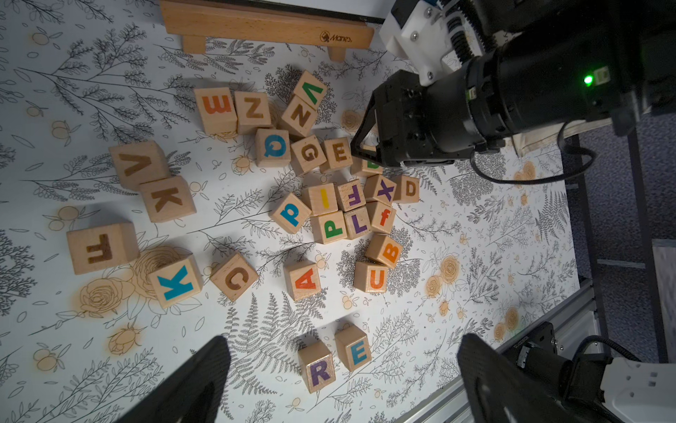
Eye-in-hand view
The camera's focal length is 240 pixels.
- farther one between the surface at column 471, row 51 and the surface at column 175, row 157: surface at column 175, row 157
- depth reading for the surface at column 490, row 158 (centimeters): 42.7
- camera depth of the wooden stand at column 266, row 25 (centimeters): 20.8
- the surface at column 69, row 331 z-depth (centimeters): 18.6
